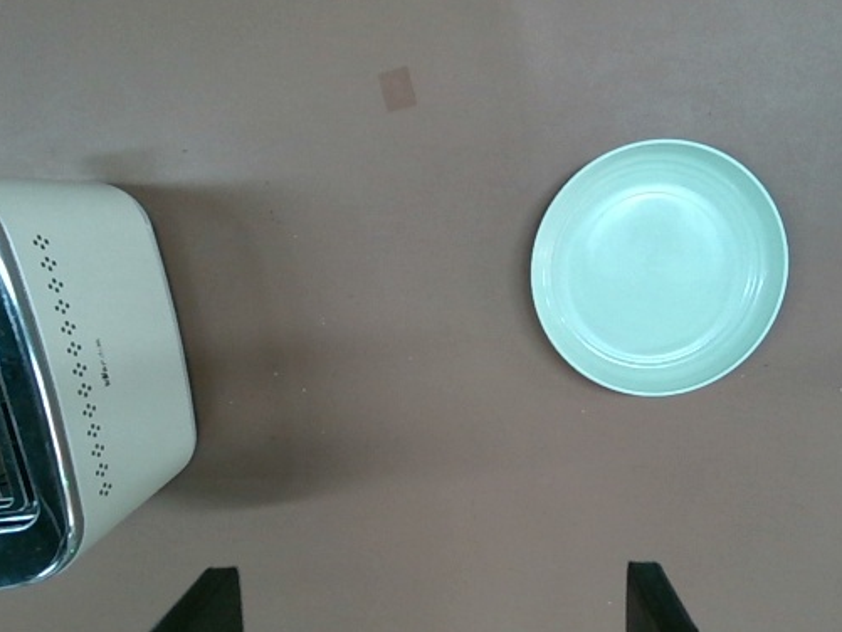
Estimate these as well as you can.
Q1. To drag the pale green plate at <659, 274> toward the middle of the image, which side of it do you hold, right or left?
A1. Left

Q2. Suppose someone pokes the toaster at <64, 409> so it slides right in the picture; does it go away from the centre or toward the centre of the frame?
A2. Toward the centre

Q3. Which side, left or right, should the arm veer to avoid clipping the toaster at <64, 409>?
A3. Right

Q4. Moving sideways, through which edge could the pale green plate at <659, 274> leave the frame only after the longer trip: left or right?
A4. Left

